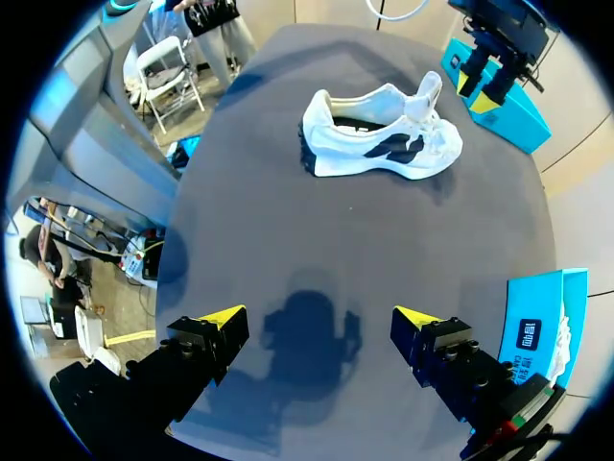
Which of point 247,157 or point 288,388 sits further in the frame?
point 247,157

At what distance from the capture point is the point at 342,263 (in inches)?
10.70

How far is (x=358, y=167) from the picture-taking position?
0.964 ft

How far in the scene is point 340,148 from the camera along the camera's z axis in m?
0.248

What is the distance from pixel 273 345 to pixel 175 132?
76.64 inches

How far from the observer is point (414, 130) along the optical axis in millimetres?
227

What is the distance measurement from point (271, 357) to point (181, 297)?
168 mm

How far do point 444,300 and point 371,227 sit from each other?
0.165m

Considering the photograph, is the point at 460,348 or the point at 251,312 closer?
the point at 460,348

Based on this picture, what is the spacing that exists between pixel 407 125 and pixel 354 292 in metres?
0.234

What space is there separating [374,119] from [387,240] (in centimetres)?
18.7

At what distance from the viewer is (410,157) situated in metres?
0.265

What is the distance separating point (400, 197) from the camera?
0.297 m

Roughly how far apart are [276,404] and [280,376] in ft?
0.186

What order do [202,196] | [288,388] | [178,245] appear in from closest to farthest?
[288,388] < [178,245] < [202,196]

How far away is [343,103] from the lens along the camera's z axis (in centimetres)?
24.3

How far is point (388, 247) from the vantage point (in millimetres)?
278

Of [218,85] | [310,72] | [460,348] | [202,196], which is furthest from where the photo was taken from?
[218,85]

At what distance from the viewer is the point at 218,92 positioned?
54.75 inches

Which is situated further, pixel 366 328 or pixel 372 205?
pixel 372 205

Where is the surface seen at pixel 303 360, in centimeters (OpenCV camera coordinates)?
(-2.3, 17.0, 23.9)

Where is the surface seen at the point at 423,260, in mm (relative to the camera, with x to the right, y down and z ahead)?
(154, 37, 274)

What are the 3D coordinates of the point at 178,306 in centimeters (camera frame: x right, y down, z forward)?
(-22.5, 11.2, 25.0)
